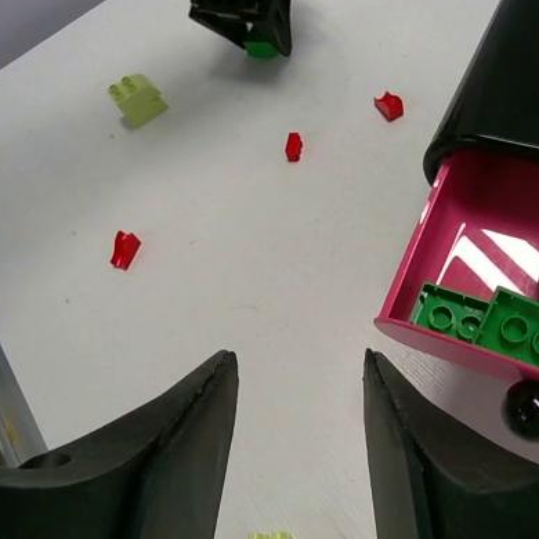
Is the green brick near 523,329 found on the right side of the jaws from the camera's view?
Yes.
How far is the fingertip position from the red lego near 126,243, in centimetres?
42.1
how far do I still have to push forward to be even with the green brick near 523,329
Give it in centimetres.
7.7
